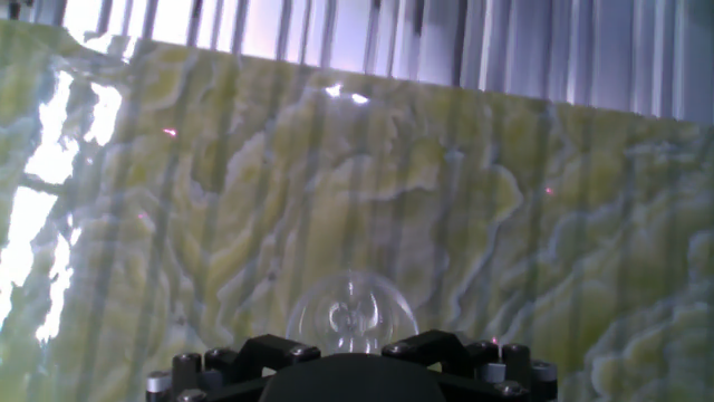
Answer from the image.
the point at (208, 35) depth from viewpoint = 17.7 inches
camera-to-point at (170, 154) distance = 17.1 inches
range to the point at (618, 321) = 17.0 inches
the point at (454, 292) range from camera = 16.9 inches
